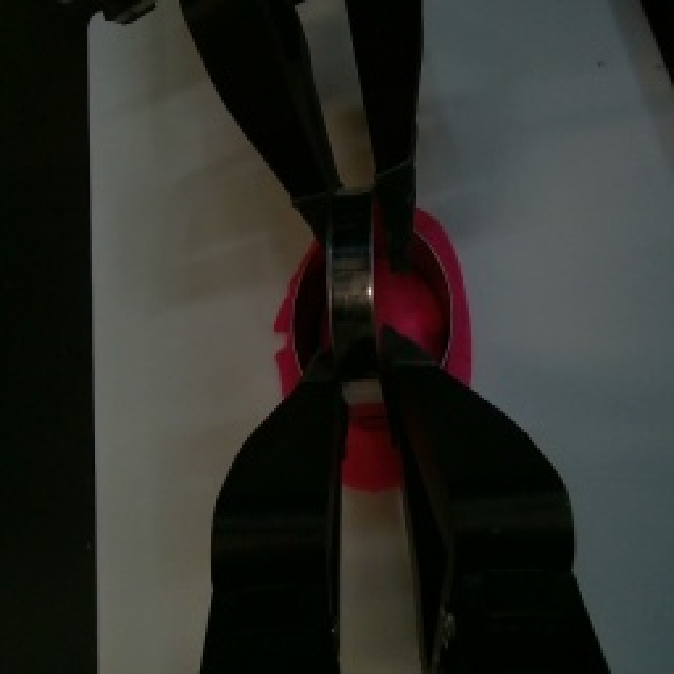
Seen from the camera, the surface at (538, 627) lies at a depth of 64mm.
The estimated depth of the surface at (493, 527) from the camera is 70mm.
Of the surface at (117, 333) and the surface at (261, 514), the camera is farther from the surface at (117, 333).
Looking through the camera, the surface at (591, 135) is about 153mm away.
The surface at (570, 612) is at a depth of 66mm.
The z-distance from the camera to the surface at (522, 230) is 153mm.
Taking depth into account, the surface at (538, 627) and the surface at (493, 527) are 13mm apart.
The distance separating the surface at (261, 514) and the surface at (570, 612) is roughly 52mm.
